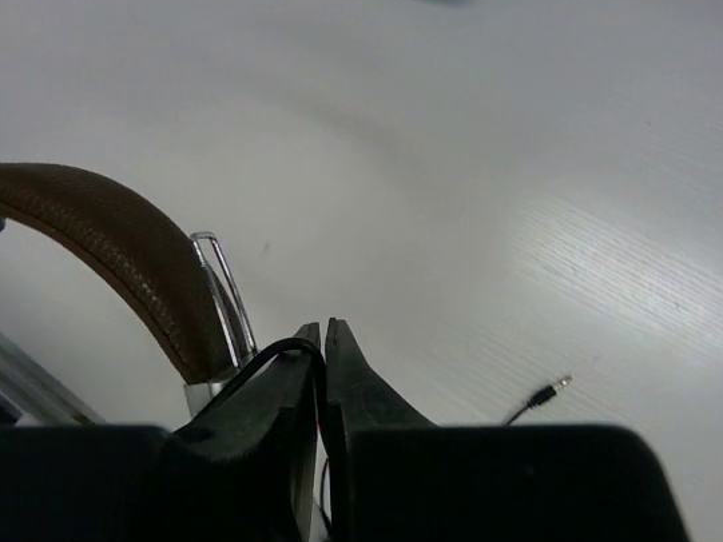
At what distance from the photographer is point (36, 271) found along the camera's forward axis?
450 millimetres

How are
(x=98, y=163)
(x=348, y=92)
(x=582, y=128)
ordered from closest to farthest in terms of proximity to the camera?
(x=582, y=128), (x=348, y=92), (x=98, y=163)

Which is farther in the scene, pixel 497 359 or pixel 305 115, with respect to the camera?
pixel 305 115

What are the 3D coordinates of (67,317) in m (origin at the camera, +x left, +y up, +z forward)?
(0.249, -0.039, 0.437)

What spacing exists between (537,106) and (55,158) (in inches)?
16.26

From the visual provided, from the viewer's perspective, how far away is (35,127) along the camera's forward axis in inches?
18.61

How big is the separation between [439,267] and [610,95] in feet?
0.568

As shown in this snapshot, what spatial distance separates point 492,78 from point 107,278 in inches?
13.65

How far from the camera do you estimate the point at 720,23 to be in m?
0.372

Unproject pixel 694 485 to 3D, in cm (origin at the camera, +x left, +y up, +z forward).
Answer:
(-20.7, -13.3, 33.3)

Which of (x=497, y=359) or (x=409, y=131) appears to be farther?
(x=409, y=131)

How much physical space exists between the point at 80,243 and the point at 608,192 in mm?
344

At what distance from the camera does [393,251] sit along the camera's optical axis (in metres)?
0.391

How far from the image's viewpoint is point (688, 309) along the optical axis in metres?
0.349

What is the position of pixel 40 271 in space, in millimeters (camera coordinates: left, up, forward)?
(280, -1, 449)

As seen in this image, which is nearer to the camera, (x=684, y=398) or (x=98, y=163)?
(x=684, y=398)

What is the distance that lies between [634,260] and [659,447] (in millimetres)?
121

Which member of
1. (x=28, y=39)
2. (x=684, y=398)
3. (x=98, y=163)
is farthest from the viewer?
(x=28, y=39)

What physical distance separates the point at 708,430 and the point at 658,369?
46mm

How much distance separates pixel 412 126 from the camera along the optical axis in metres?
0.403

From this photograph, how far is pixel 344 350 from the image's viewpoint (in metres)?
0.116

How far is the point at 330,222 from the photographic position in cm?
40.4

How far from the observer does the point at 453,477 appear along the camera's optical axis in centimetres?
3.2
